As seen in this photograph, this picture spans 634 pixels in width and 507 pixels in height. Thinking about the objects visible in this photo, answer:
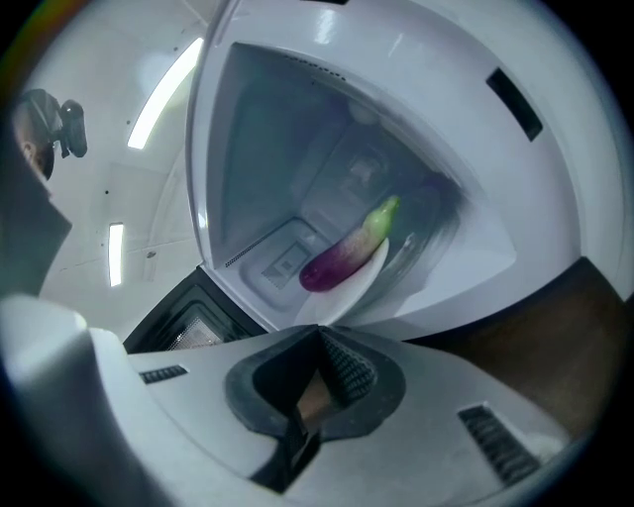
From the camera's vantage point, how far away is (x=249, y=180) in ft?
0.514

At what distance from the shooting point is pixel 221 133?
80 millimetres

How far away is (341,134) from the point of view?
0.801 feet

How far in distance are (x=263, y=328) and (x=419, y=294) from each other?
23.6cm

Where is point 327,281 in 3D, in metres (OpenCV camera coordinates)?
(0.010, 0.032, 0.154)

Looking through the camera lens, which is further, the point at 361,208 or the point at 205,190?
the point at 361,208

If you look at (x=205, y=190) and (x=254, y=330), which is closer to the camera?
(x=205, y=190)

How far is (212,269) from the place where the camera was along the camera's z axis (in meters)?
0.224

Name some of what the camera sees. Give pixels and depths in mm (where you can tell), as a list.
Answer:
- plate (365,285)
- eggplant (342,255): 142 mm

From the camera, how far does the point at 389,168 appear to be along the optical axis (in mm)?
255

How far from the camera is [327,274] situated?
152 millimetres

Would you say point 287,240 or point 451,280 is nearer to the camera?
point 451,280

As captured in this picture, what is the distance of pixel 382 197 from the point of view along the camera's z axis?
29.9 centimetres

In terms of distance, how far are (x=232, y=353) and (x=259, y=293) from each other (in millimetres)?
198

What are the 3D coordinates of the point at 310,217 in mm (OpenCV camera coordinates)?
(-21, -92, 403)

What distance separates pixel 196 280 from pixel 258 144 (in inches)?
9.15

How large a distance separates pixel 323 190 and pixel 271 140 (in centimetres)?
22.2

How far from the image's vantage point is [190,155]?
0.092 meters
